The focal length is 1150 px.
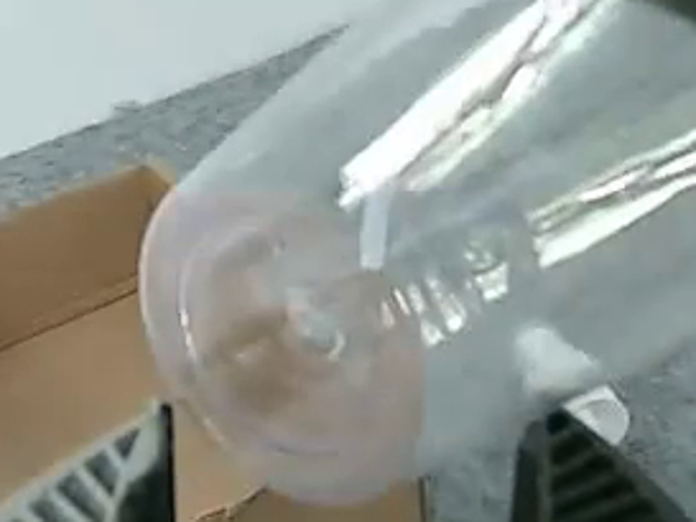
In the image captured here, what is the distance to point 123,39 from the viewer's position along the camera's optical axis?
552 millimetres

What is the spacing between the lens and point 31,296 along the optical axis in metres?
0.412

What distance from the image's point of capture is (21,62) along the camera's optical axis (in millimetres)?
529

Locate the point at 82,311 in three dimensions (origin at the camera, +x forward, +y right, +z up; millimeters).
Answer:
(430, -100, -19)

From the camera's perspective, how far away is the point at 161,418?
0.424ft

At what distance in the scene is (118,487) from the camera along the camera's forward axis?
4.35 inches

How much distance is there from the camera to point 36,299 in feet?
1.357

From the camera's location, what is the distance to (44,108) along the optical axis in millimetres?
546

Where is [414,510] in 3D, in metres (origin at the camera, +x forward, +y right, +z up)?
(0.322, 0.018, -0.069)

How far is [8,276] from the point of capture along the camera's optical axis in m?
0.403

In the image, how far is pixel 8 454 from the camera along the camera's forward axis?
381 millimetres
